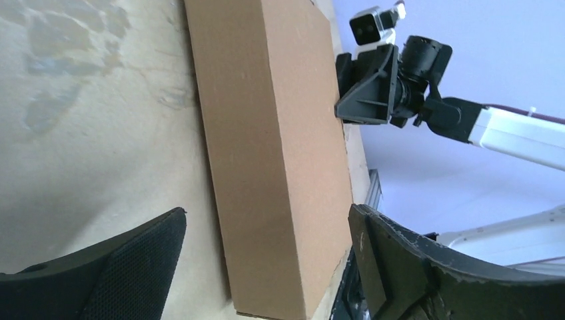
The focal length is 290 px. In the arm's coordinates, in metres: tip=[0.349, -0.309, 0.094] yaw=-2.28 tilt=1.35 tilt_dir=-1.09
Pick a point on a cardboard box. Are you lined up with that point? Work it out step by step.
Cardboard box: at (264, 51)
Going straight down, the gripper lands at: (167, 217)
Error right in the picture ≈ 0.009 m
Error up in the picture ≈ 0.108 m
Picture right, in the arm's axes = (cos(yaw), sin(yaw)) = (cos(-2.28), sin(-2.28)) = (-0.651, -0.759)
Picture up, in the arm's axes = (-sin(yaw), cos(yaw)) = (0.759, -0.651)
Move = error right × picture right + error up × picture up = 0.009 × (-0.651, -0.759) + 0.108 × (0.759, -0.651) = (0.076, -0.077) m
Goal = tip + move = (0.349, -0.309) + (0.076, -0.077) = (0.425, -0.386) m
Length of the move = √(0.076² + (-0.077)²) = 0.108 m
Lined up (within 0.02 m)? 0.108 ≥ 0.02, so no
